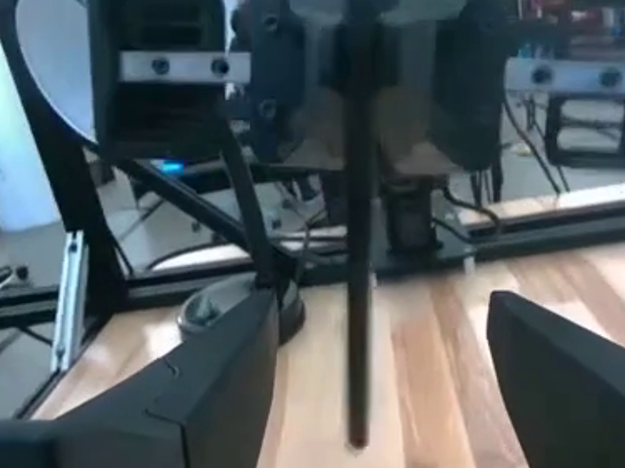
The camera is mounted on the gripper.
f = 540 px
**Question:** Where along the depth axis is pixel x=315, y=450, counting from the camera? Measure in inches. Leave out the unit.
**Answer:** 14.9

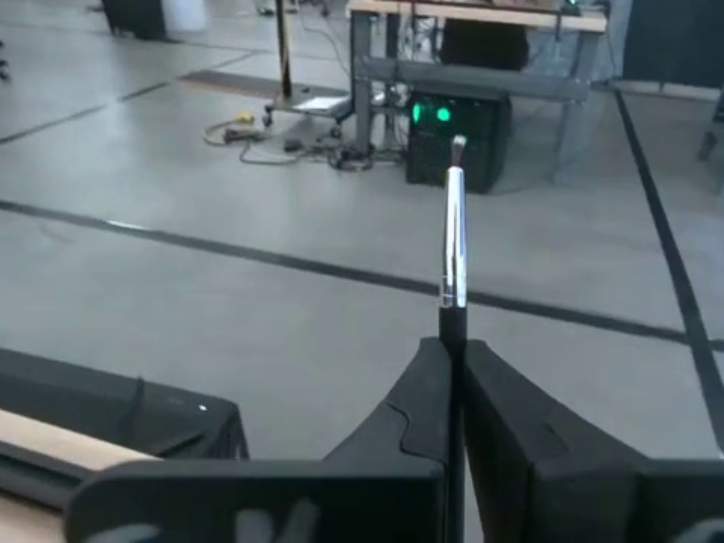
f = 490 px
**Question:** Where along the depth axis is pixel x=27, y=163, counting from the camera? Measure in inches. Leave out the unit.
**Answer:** 109.0

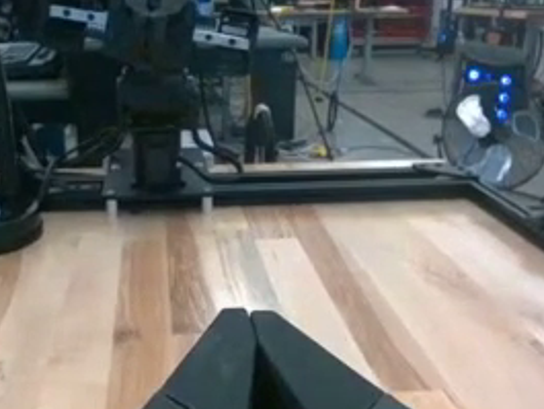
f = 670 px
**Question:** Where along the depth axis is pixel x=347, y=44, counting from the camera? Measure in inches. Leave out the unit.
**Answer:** 184.6

